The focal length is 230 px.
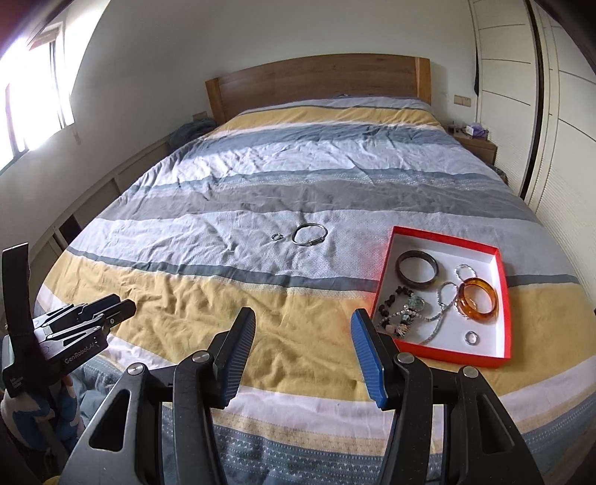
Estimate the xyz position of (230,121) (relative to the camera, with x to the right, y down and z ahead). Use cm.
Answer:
(-52.9, -96.1, 140.8)

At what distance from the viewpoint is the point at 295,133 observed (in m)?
1.044

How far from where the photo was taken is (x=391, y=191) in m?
0.519

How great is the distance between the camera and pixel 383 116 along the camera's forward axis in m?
1.162

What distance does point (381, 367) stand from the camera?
7.6 cm

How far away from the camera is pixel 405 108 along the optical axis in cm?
115.7

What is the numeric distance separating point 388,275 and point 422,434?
313mm

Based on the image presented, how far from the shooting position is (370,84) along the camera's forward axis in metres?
1.338

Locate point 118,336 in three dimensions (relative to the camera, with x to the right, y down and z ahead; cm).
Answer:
(-34.9, 15.6, 30.8)

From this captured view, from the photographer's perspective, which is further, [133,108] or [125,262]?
[133,108]

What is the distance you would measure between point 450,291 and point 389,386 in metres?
0.303

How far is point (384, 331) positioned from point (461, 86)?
2.109 m

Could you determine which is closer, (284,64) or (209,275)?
(209,275)

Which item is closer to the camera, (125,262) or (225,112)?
(125,262)

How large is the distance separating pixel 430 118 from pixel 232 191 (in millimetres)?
1305

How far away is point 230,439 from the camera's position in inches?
7.56

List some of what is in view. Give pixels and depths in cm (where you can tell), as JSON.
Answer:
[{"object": "red tray", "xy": [387, 261]}, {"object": "bedspread", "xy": [261, 194], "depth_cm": 58.9}, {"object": "silver bangle", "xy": [309, 234]}, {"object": "red box", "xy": [503, 304]}]

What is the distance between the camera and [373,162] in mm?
676
